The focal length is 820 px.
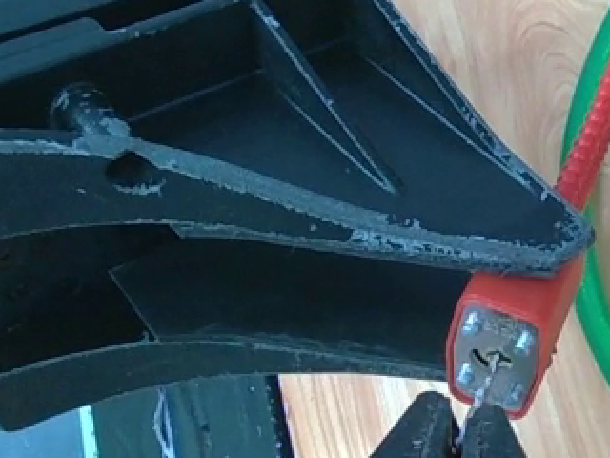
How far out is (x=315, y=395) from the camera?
0.357 metres

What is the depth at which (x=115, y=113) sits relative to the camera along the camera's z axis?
6.09 inches

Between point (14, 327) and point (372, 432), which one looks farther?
point (372, 432)

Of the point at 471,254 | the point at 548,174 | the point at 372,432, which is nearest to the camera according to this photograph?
the point at 471,254

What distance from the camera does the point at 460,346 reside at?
0.505 ft

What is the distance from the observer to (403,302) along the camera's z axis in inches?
7.27

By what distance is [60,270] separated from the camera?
18.9 centimetres

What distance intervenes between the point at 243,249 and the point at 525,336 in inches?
3.06

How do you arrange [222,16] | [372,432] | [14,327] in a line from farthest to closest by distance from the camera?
[372,432]
[14,327]
[222,16]

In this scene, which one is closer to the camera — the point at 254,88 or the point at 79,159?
the point at 79,159

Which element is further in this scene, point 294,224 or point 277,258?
point 277,258

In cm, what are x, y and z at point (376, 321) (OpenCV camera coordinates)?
(1.6, 2.0, 18.2)

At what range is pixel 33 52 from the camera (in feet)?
0.514

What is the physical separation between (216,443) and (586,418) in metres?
0.185

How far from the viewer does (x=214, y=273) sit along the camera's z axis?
19.4 centimetres

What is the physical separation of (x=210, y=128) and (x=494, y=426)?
0.265ft

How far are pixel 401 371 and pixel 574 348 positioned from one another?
0.424 ft

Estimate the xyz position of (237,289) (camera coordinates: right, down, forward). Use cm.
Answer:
(-1.4, 1.4, 19.1)

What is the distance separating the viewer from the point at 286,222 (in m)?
0.151

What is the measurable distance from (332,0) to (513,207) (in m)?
0.060

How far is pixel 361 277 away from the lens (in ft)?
0.625

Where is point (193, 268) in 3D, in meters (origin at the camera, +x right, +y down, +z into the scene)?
(-0.024, 0.009, 0.195)

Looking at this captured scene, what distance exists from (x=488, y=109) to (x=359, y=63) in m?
0.164
